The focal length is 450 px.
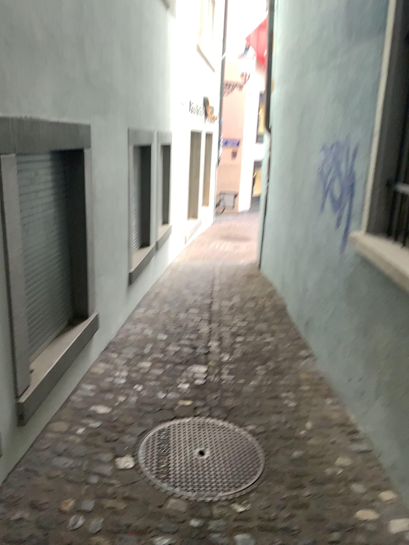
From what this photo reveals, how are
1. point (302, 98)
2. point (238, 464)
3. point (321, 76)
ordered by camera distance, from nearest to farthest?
point (238, 464) < point (321, 76) < point (302, 98)

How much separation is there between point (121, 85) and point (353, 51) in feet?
6.37

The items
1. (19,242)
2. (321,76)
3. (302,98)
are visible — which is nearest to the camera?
(19,242)

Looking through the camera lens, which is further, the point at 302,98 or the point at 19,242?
the point at 302,98

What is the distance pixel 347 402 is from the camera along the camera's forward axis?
2871 millimetres

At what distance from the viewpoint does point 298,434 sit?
8.91ft

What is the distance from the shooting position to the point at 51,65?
2328mm

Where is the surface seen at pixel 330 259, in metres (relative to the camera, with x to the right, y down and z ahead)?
(0.97, -0.05, 3.48)

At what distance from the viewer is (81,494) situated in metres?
2.10

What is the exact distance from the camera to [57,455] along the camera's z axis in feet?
7.74

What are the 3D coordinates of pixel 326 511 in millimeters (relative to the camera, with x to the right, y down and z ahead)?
(557, 1115, 2066)

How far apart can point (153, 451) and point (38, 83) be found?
1.97 m

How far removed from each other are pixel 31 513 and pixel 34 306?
1.09 m

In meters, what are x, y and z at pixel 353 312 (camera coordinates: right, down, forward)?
(0.96, 0.30, 2.90)

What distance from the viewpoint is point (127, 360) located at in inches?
141

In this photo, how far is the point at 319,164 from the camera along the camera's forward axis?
3.88 metres

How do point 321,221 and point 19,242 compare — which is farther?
point 321,221

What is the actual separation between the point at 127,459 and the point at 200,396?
85 centimetres

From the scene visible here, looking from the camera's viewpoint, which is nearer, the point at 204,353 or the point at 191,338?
the point at 204,353

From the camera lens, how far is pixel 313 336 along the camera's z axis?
3822 millimetres

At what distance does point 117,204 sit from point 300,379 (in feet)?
6.76

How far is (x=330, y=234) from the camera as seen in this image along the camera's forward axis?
3504mm

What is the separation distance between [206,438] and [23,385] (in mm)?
1059
